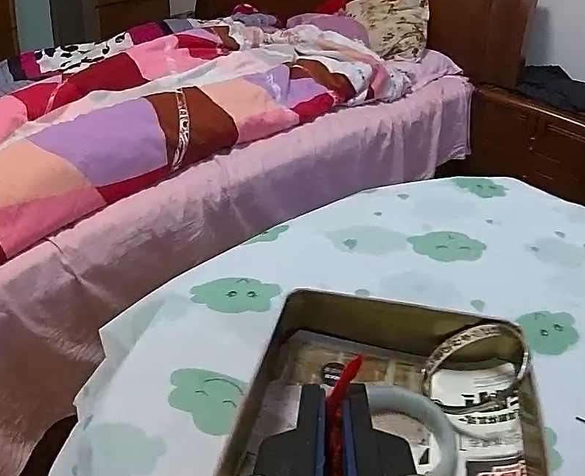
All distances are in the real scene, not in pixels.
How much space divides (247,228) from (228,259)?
579 millimetres

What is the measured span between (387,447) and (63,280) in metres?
0.72

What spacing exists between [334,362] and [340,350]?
1.0 centimetres

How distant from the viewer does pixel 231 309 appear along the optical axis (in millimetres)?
322

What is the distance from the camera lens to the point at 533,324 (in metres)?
0.31

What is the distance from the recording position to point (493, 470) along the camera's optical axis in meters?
0.21

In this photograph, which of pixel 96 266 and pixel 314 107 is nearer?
pixel 96 266

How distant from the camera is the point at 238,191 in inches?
36.44

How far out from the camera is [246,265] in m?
0.37

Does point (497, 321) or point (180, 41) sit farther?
point (180, 41)

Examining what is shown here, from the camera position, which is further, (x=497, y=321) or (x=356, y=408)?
(x=497, y=321)

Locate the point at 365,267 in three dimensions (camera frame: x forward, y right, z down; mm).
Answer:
(368, 59, 24)

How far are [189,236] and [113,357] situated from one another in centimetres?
52.9

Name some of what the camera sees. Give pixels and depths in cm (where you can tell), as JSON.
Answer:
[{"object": "tin", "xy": [540, 435], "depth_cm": 18.1}, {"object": "red cord", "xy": [340, 382]}]

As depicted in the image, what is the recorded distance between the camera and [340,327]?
0.29m

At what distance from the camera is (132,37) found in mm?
1969

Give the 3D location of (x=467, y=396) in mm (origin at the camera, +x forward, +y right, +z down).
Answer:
(255, 109, 98)

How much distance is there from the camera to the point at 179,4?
316.4cm
